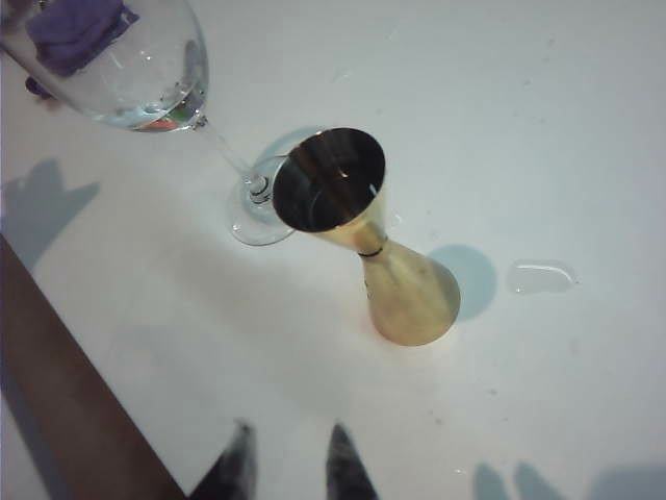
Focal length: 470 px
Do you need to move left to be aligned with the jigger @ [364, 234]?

No.

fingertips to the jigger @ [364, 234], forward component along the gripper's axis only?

3.4 inches.

